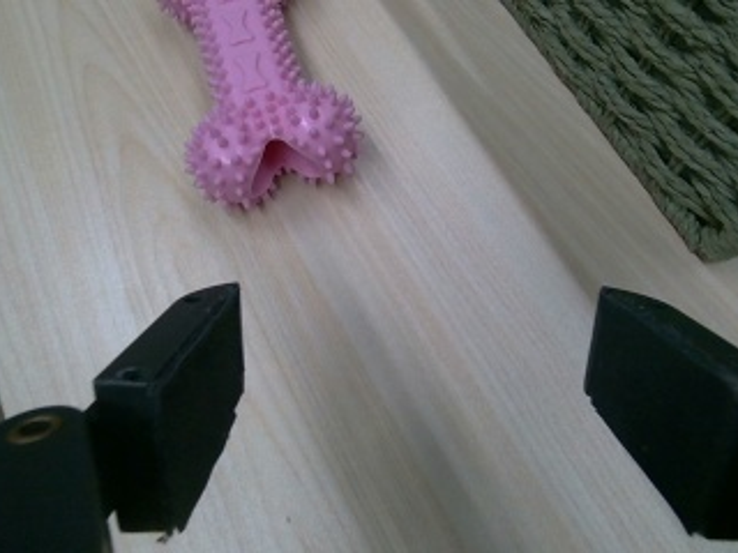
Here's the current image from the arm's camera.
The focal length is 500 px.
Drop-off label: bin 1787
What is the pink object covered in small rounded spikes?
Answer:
A bone-shaped toy
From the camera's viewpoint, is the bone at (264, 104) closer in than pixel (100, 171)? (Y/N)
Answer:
Y.
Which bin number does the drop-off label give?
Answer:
Bin 1787
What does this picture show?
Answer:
A close view of a light wood-grain surface with a pink bone-shaped toy, a green woven item and two black gripper fingers.
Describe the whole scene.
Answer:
A pink, spiky bone-shaped toy lies on a pale wood-grain surface near the top left. Part of a green woven item shows in the top right corner. The two black fingers of a gripper reach in from the lower left and lower right.
